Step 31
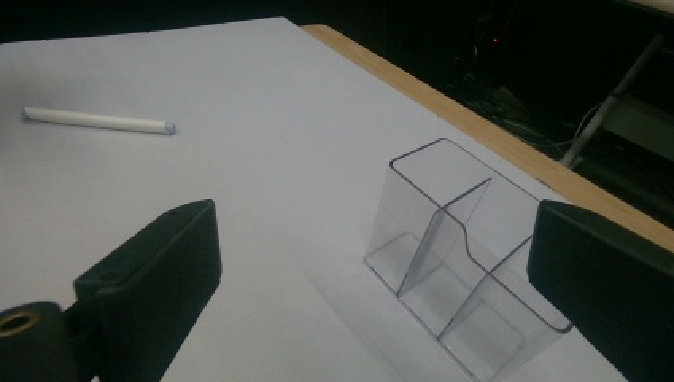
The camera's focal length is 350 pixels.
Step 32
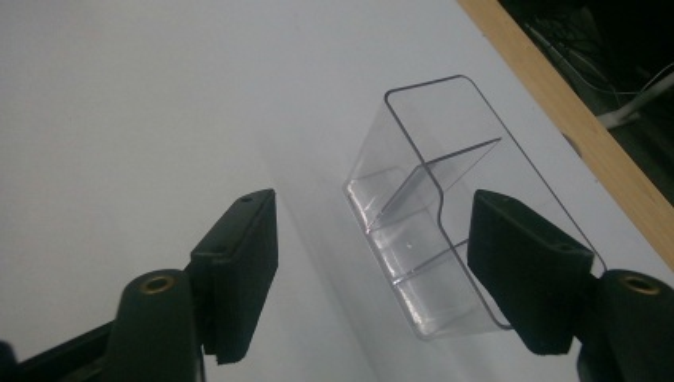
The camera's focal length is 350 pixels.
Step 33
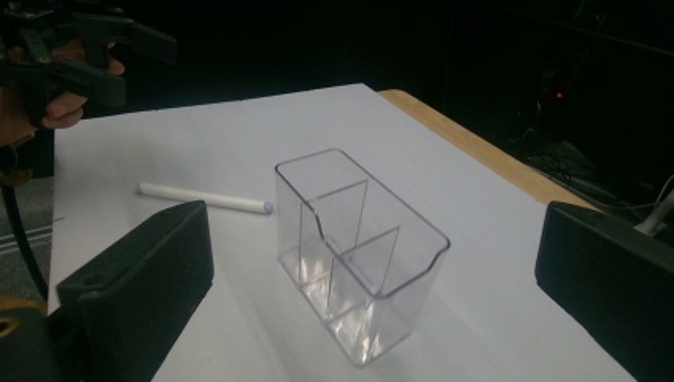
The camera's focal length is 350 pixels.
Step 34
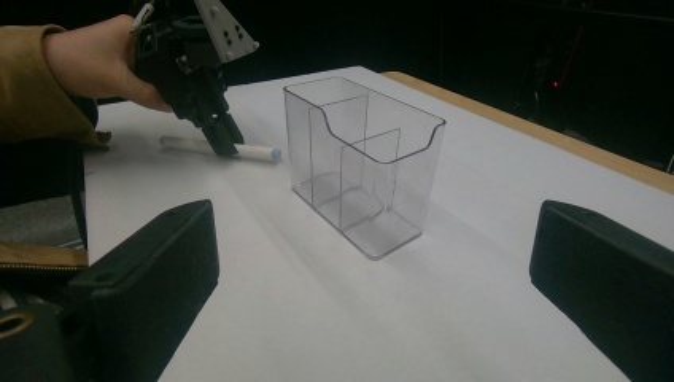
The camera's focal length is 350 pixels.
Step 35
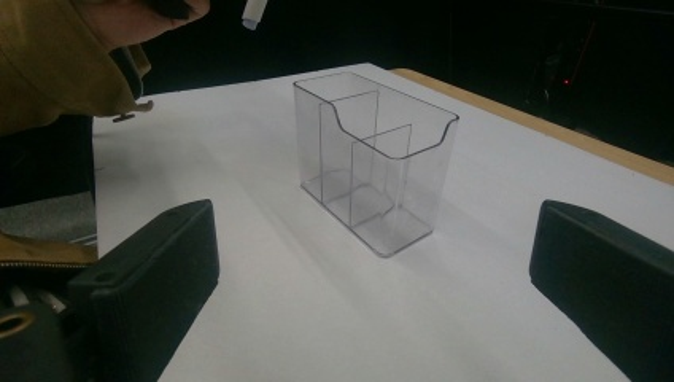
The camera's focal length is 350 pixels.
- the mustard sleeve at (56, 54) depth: 0.28 meters
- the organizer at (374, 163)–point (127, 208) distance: 0.22 meters
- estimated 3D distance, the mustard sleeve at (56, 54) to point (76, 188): 1.46 meters
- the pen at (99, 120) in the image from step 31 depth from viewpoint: 0.36 meters
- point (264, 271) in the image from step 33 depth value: 0.31 meters
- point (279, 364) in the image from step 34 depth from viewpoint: 0.20 meters
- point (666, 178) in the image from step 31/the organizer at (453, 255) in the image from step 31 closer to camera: the organizer at (453, 255) in the image from step 31
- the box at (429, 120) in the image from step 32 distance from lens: 0.21 meters
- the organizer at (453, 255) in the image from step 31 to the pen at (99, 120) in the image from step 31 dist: 0.37 meters
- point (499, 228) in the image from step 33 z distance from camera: 0.39 meters
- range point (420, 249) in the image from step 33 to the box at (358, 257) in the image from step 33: 0.05 meters
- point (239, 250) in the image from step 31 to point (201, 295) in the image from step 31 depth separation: 0.20 meters
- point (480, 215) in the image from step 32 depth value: 0.09 meters
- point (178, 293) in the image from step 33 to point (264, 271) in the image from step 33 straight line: 0.24 meters
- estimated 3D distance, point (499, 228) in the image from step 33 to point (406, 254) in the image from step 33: 0.19 meters
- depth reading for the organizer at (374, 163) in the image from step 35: 0.23 meters
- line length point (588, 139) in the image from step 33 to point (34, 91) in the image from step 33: 2.33 meters
